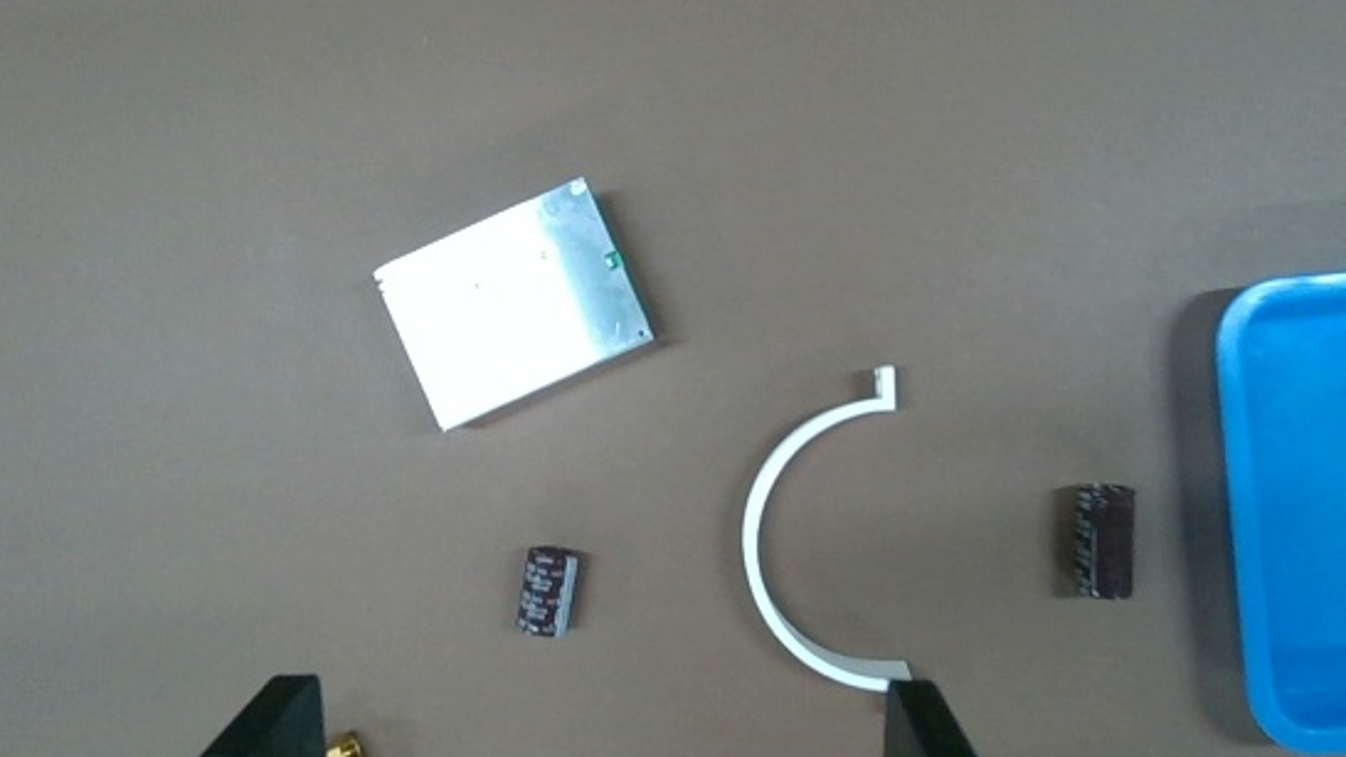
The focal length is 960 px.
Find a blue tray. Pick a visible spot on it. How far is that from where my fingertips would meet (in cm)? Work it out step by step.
Where the fingertips would meet: at (603, 732), depth ≈ 16.4 cm
Blue tray: at (1332, 358), depth ≈ 54.6 cm
Forward = object depth - fingertip depth = 54.6 - 16.4 = 38.2 cm
Right of the fingertips ≈ 39.6 cm
Down from the fingertips ≈ -6.9 cm
Straight-line distance = √(forward² + right² + down²) = √(38.2² + 39.6² + (-6.9)²) = 55.5 cm
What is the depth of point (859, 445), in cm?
56.1
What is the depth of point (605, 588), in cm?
56.8
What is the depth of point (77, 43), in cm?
57.9
